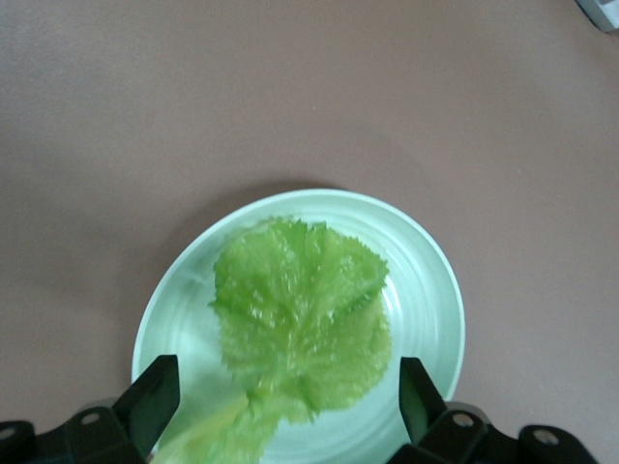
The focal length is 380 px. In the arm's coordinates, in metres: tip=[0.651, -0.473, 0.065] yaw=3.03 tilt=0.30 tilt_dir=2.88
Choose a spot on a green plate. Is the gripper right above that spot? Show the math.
Green plate: pixel (435, 290)
Spot straight below the gripper: (268, 336)
Offset right in the image ≈ 0.108 m
Offset up in the image ≈ 0.016 m
Image right, in the arm's axes = (cos(yaw), sin(yaw)) = (cos(3.03), sin(3.03)) = (-0.994, 0.111)
Image up, in the arm's axes = (-sin(yaw), cos(yaw)) = (-0.111, -0.994)
Move = offset right × image right + offset up × image up = 0.108 × (-0.994, 0.111) + 0.016 × (-0.111, -0.994) = (-0.109, -0.004) m
New position = tip + move = (0.651, -0.473) + (-0.109, -0.004) = (0.542, -0.477) m
Distance to move = √((-0.109)² + (-0.004)²) = 0.109 m
Lined up (within 0.02 m)? 0.109 ≥ 0.02, so no
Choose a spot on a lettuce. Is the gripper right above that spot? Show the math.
Lettuce: pixel (301, 304)
Spot straight below the gripper: (268, 336)
Offset right in the image ≈ 0.019 m
Offset up in the image ≈ 0.016 m
Image right, in the arm's axes = (cos(yaw), sin(yaw)) = (cos(3.03), sin(3.03)) = (-0.994, 0.111)
Image up, in the arm's axes = (-sin(yaw), cos(yaw)) = (-0.111, -0.994)
Move = offset right × image right + offset up × image up = 0.019 × (-0.994, 0.111) + 0.016 × (-0.111, -0.994) = (-0.021, -0.014) m
New position = tip + move = (0.651, -0.473) + (-0.021, -0.014) = (0.630, -0.487) m
Distance to move = √((-0.021)² + (-0.014)²) = 0.025 m
Lined up (within 0.02 m)? 0.025 ≥ 0.02, so no
